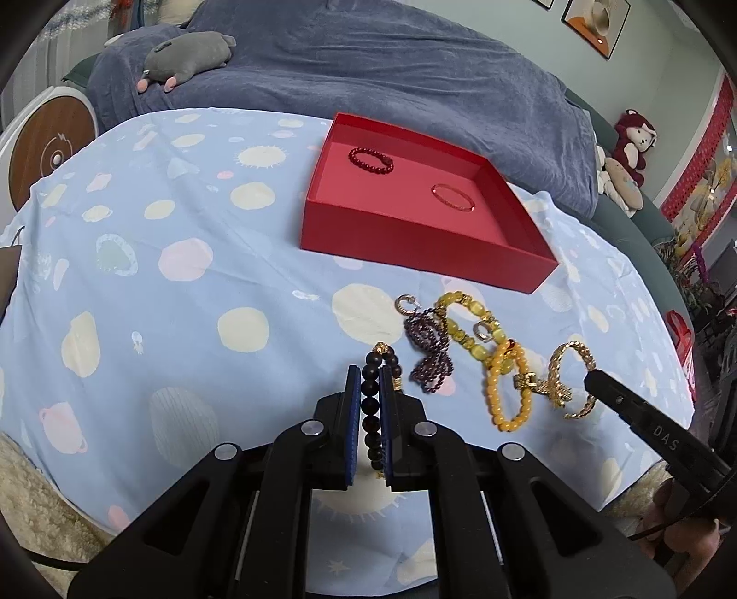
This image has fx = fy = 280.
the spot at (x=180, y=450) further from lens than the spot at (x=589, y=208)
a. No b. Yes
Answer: a
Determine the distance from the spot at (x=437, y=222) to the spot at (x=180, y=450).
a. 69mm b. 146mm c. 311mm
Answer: c
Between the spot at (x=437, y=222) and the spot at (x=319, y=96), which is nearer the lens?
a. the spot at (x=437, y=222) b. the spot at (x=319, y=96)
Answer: a
